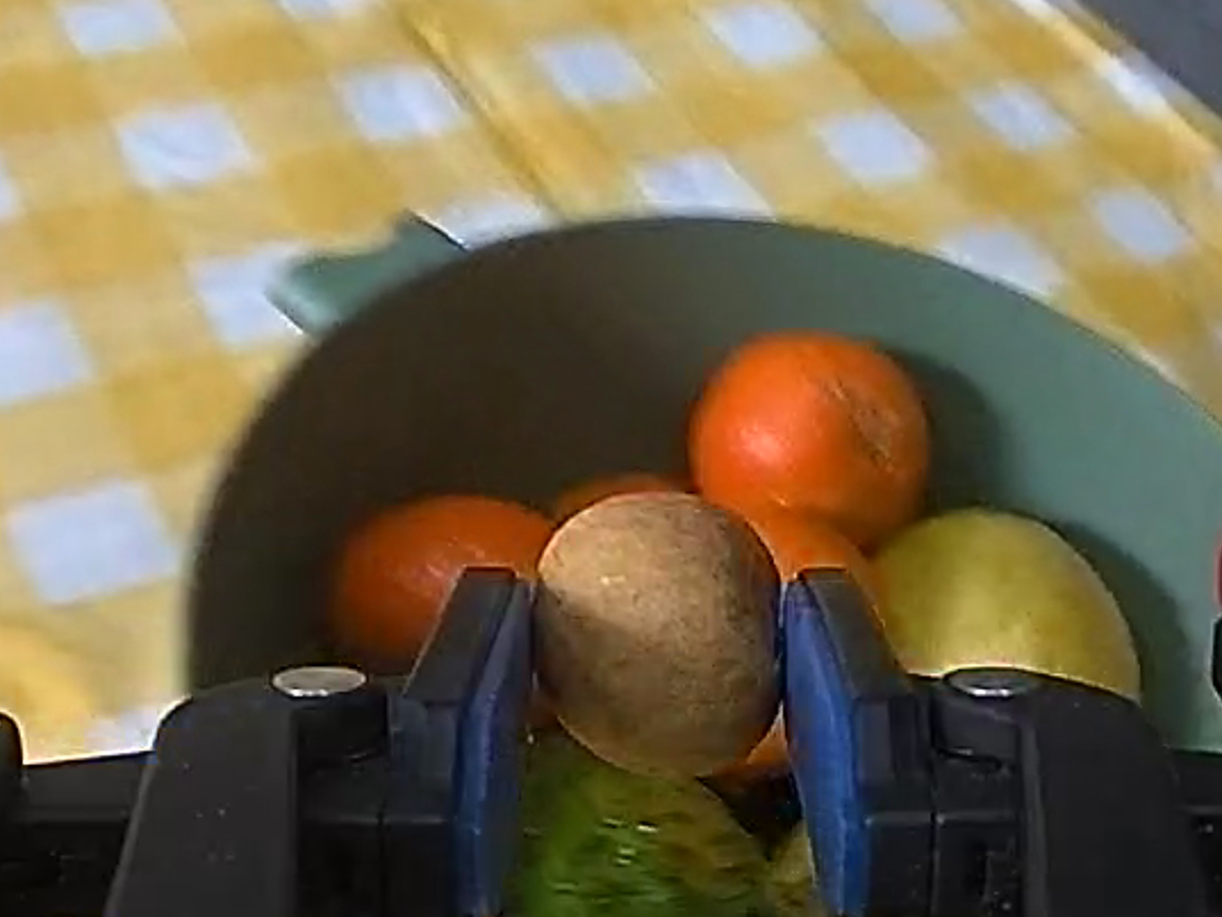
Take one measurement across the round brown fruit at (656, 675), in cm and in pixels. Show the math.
Physical span ~ 2.6 cm
Edges: (656, 492), (656, 774)
Apparent span = 774 - 492 = 282 px
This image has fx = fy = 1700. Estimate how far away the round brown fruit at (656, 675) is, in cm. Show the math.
Distance from the camera = focal length * physical span / apparent span = 1700 * 2.6 / 282 = 15.7 cm
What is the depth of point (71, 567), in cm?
31.1
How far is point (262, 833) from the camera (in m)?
0.083
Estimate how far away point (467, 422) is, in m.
0.294
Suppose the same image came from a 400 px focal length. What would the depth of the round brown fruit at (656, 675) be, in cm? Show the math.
Distance from the camera = focal length * physical span / apparent span = 400 * 2.6 / 282 = 3.7 cm
